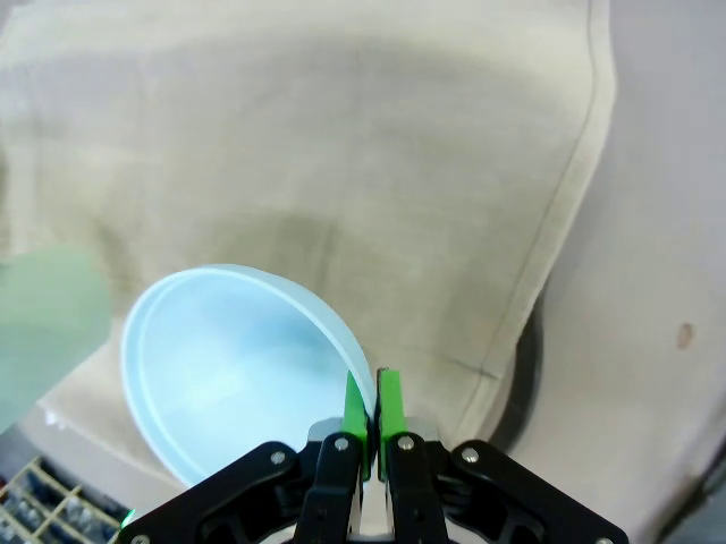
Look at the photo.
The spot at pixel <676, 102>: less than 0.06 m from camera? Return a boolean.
False
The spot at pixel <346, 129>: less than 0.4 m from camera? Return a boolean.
True
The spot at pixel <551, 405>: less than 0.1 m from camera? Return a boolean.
False
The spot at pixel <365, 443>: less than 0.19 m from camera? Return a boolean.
True
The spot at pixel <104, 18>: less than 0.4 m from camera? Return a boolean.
True
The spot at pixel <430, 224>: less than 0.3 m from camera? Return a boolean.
True
